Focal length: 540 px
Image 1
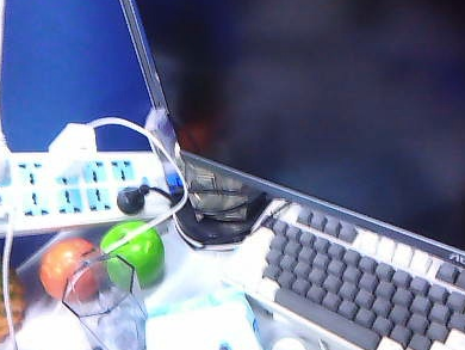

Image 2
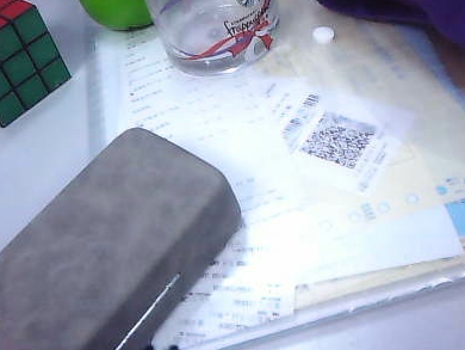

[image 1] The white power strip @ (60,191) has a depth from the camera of 0.683 metres.
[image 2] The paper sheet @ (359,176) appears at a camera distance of 0.251 metres.
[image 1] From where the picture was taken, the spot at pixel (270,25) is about 0.399 metres away.
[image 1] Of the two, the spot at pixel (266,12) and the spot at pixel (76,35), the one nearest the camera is the spot at pixel (266,12).
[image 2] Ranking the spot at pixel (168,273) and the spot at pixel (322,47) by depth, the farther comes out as the spot at pixel (322,47).
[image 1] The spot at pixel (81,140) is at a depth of 0.662 metres.
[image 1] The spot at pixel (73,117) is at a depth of 0.743 metres.
